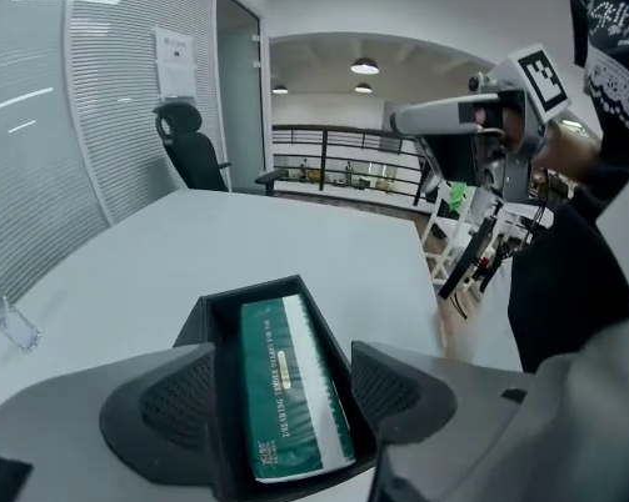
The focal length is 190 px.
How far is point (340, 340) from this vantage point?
0.856 feet

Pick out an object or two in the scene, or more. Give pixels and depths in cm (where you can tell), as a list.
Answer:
- clear water bottle [0, 310]
- tissue pack [286, 387]: 13.1 cm
- holder [193, 324]: 16.9 cm

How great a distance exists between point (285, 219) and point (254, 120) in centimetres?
200.6

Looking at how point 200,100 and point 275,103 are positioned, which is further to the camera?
point 275,103

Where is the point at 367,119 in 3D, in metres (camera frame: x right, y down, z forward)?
(1.514, -3.550, 4.517)

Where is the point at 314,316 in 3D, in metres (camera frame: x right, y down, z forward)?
(0.001, 0.069, 0.193)

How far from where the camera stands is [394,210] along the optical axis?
8.079 ft

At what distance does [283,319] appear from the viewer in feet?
0.592

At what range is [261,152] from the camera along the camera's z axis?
2.123 metres

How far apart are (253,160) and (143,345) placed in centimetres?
229.6

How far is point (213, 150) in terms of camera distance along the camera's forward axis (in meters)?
0.660

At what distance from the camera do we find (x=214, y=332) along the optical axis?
0.566ft

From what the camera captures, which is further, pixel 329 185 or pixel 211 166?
pixel 329 185

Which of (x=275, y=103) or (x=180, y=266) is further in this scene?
(x=275, y=103)

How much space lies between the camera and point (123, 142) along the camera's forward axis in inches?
22.10

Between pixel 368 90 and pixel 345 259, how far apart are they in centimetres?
570.1

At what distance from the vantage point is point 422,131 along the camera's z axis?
0.507 ft

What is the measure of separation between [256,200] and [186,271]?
14.99 inches
